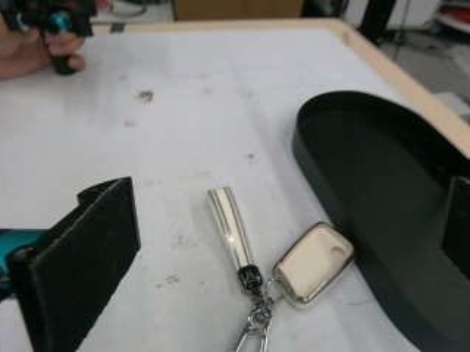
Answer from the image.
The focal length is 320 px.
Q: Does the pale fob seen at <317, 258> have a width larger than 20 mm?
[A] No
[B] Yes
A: B
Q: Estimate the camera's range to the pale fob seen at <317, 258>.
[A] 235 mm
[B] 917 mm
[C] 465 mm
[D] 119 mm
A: A
